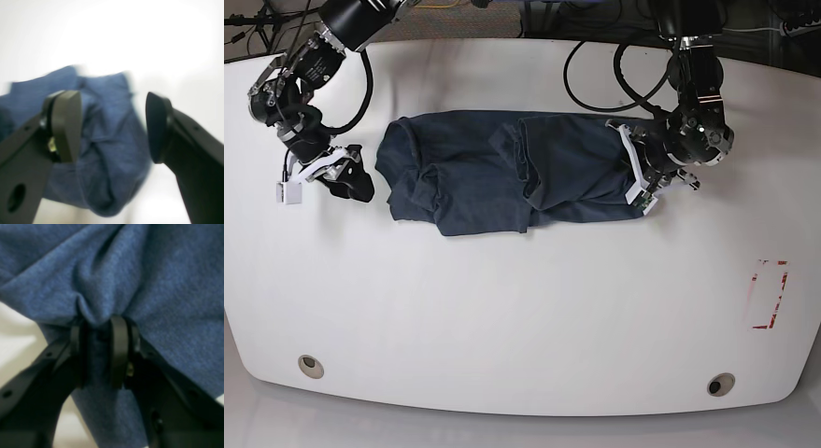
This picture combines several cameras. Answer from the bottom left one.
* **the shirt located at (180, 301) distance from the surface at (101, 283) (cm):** 5.3
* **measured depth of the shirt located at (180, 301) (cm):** 11.2
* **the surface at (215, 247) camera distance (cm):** 10.9
